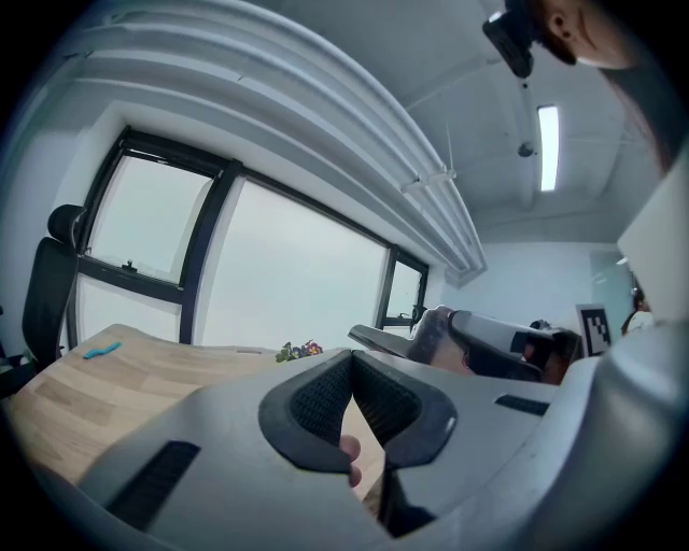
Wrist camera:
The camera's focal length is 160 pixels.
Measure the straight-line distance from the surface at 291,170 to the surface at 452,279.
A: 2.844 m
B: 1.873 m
A: 2.844 m
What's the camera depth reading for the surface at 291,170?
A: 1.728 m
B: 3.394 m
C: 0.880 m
C: 0.880 m
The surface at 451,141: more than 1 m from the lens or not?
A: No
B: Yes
B: Yes
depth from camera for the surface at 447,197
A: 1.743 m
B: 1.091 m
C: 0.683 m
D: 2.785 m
B: 1.091 m
